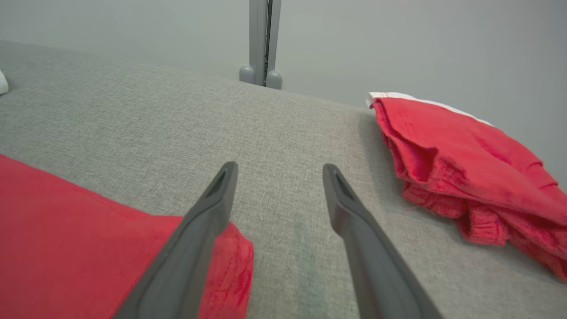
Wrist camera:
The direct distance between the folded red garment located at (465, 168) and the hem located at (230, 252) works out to 5.5 inches.
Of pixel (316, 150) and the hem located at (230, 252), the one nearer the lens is the hem located at (230, 252).
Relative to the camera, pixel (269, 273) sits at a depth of 4.6 inches.
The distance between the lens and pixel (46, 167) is 5.6 inches.
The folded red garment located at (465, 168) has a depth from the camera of 4.8 inches.
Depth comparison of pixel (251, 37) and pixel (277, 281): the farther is pixel (251, 37).
